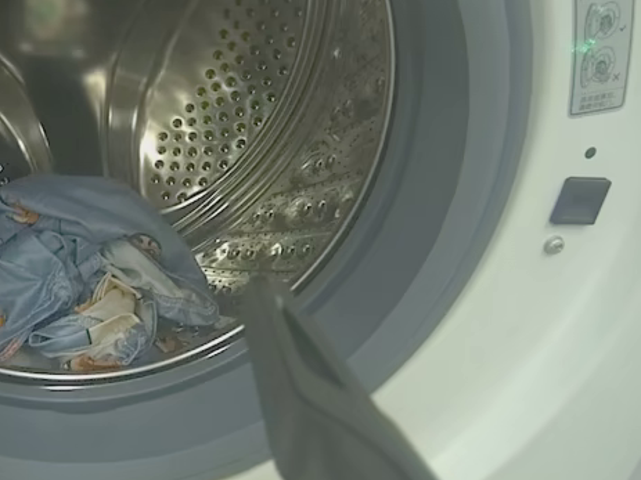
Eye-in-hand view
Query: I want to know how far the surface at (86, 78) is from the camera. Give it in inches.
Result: 18.7
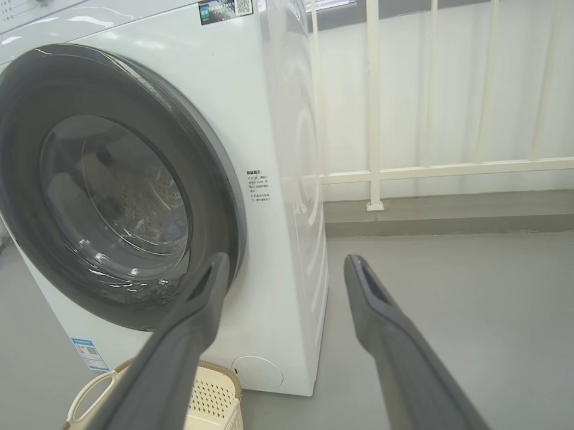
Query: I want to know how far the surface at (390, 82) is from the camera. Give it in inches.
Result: 40.1
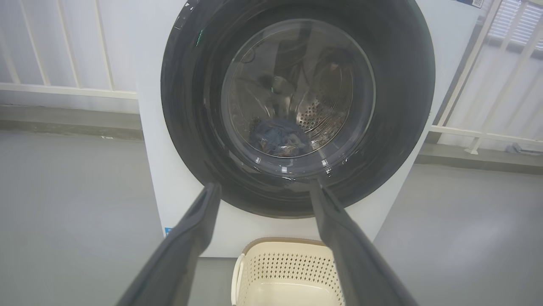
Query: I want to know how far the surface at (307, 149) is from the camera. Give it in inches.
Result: 17.4
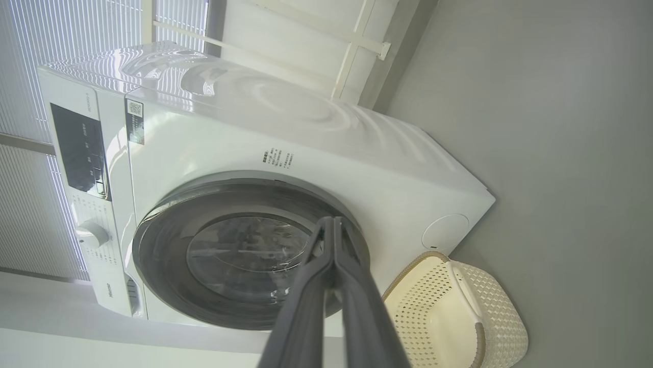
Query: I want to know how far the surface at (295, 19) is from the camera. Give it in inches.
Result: 36.8
